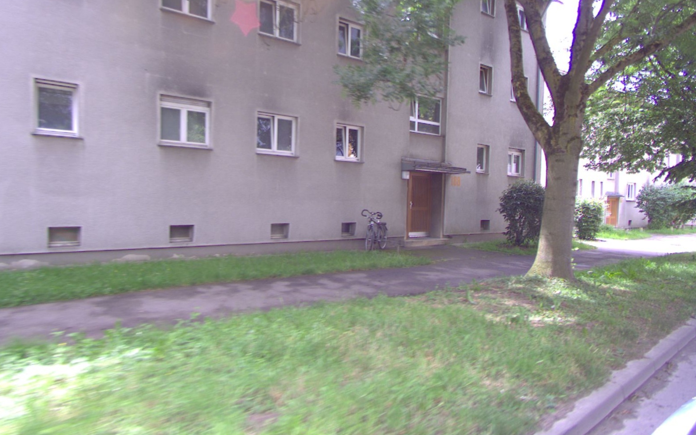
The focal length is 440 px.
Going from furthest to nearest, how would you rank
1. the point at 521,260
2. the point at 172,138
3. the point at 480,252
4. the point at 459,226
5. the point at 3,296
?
the point at 459,226 > the point at 480,252 > the point at 521,260 > the point at 172,138 > the point at 3,296

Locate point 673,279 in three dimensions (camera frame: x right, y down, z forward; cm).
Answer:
(613, 114, 883)

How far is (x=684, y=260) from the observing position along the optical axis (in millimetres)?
11802

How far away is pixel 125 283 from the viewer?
6.50 metres

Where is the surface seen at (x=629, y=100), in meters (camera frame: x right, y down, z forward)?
(9.13, -3.69, 15.05)

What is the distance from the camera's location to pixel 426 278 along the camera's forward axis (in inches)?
336

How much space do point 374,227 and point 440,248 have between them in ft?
7.71

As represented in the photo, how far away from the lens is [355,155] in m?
12.7

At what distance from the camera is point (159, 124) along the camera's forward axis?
9.08 meters

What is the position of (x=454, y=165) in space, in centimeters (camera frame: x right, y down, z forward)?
(335, -159, 1431)

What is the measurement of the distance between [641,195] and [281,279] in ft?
106

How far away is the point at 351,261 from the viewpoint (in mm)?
9659

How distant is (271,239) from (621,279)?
24.0ft

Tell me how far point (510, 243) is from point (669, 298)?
27.2ft

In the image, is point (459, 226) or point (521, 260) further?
point (459, 226)

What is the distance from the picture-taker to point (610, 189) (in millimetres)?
30881

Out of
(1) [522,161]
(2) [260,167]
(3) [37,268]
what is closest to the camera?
(3) [37,268]

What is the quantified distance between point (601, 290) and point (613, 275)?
227 centimetres

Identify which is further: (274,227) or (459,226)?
(459,226)

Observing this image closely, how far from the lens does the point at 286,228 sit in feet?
37.5

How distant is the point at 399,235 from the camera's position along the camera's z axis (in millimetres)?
13795

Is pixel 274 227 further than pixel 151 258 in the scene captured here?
Yes

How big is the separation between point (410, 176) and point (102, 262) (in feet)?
31.3
